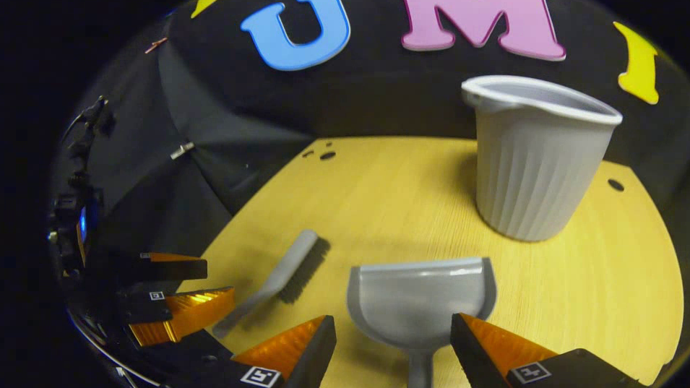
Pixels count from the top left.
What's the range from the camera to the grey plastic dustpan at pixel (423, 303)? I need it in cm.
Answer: Roughly 26.6 cm.
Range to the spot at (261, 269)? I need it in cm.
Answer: 43.0 cm.
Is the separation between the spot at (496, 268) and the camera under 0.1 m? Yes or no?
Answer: no
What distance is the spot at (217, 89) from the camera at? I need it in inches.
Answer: Depth: 23.2 in.
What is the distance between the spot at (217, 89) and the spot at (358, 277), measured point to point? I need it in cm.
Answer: Estimated: 72.8 cm.
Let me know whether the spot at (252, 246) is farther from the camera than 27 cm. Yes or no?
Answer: yes
